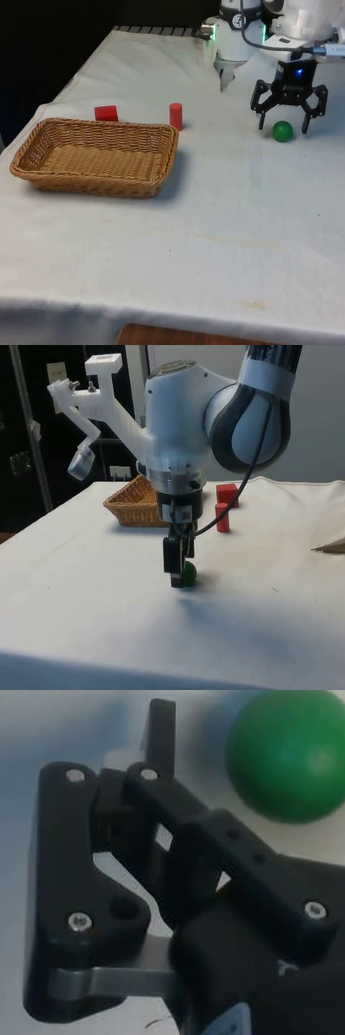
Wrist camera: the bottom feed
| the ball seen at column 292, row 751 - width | 43mm |
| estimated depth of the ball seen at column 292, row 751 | 232mm |
